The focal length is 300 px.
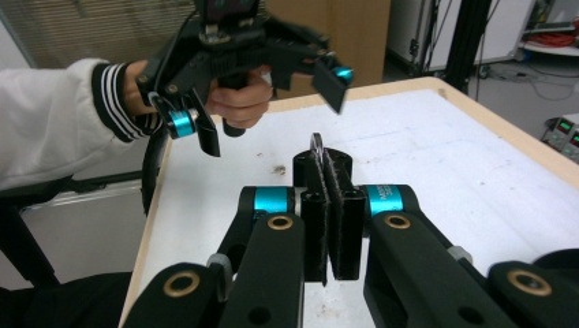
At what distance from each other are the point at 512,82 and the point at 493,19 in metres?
0.45

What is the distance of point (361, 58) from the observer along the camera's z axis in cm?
193.3

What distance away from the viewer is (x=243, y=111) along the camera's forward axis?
266 millimetres

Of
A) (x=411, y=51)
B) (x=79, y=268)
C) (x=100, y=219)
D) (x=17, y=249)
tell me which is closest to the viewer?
(x=17, y=249)

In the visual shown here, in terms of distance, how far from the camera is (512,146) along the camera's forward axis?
424mm

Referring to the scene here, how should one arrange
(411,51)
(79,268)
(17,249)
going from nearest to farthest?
(17,249), (79,268), (411,51)

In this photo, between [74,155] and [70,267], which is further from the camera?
[70,267]

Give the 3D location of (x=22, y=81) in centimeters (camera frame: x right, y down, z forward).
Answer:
(-26.2, -8.1, 29.0)

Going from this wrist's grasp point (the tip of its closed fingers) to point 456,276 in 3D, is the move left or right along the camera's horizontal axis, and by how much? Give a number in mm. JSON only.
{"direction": "right", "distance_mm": 21}

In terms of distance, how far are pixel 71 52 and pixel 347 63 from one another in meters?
1.68

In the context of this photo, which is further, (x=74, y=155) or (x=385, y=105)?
(x=385, y=105)

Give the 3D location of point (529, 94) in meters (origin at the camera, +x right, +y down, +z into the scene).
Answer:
(1.550, -0.443, 1.904)

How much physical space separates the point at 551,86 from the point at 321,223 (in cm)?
261.2

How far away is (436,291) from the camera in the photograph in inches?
1.97

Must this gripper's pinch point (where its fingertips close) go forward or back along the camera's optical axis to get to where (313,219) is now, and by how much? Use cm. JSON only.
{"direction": "back", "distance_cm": 3.0}

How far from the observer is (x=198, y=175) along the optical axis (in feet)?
1.43

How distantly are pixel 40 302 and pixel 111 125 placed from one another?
297 mm

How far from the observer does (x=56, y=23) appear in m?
1.65

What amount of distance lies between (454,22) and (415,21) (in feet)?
2.02

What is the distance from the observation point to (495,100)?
1.89 m

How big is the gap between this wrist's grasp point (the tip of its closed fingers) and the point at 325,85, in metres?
0.13

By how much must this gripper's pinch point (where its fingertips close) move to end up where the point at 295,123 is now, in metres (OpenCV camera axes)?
(0.002, -0.078, 0.419)

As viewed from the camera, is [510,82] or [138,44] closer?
[138,44]

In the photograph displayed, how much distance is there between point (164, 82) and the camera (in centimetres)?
19.0

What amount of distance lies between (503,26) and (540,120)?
0.78 meters

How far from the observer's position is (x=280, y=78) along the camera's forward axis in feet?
0.77

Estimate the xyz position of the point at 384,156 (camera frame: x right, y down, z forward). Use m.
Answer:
(0.138, -0.010, 0.432)
